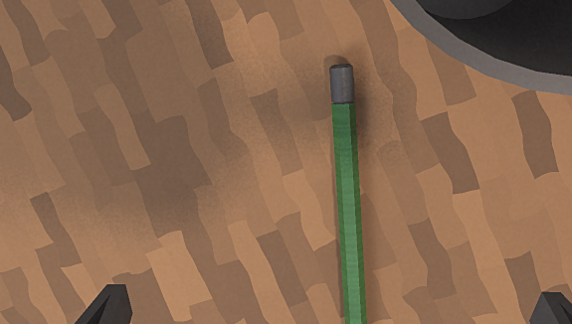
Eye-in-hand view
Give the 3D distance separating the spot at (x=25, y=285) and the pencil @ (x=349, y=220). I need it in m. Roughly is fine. 0.15 metres
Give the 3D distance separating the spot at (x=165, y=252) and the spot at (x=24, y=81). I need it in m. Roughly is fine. 0.09 metres
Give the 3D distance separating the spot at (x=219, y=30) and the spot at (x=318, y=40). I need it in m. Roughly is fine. 0.04 metres
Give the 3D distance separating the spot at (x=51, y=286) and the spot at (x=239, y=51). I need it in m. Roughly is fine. 0.14 metres
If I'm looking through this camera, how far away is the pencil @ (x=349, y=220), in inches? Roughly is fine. 8 inches
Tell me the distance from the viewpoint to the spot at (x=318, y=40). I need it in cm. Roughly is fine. 19 centimetres
